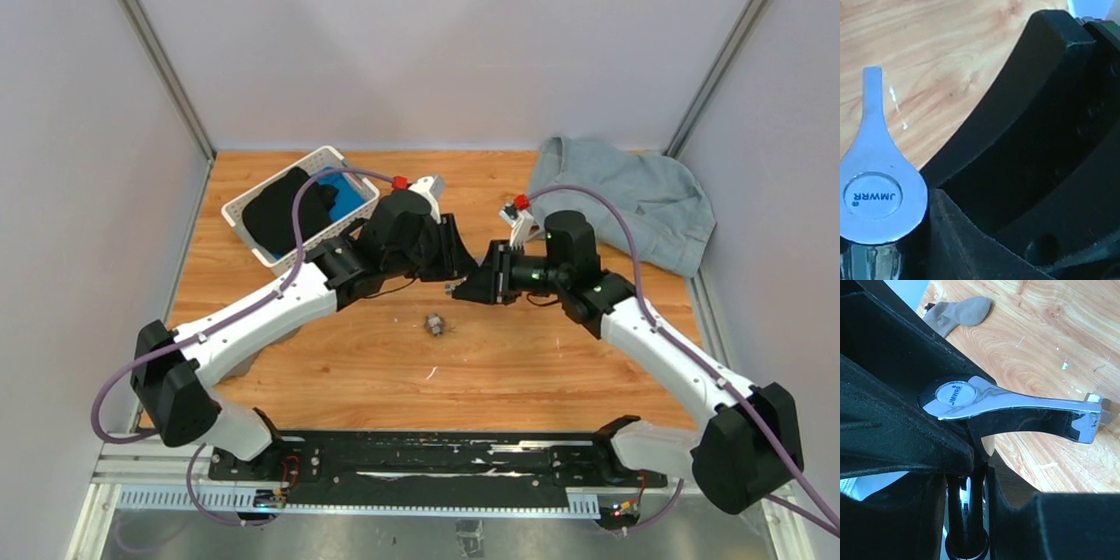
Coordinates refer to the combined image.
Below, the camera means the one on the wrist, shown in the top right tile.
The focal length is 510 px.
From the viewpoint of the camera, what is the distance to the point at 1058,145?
16.6 cm

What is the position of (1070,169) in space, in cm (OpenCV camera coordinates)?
(2.7, 0.9, 16.8)

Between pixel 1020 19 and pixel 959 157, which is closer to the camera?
pixel 959 157

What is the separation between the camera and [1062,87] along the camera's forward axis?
15.2cm

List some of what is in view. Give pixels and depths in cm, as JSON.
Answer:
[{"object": "shiny tap", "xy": [874, 200], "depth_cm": 12.8}]

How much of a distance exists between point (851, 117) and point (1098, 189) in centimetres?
31.1

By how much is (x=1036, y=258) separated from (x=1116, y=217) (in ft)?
0.086

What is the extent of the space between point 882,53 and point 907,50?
0.028 metres

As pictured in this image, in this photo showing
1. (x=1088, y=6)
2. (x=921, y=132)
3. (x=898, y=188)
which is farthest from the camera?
(x=1088, y=6)

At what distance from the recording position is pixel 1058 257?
13.7 centimetres

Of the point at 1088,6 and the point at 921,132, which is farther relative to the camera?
the point at 1088,6

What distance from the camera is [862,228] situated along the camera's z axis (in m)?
0.121

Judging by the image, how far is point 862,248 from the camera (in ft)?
0.395

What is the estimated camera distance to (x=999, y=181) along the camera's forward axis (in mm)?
169

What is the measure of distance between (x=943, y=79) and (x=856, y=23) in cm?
10.8

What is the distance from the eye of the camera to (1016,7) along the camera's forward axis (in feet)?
1.853

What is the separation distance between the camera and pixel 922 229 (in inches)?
5.07

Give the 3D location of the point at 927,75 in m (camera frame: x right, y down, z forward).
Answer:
(-0.050, -0.061, 0.471)
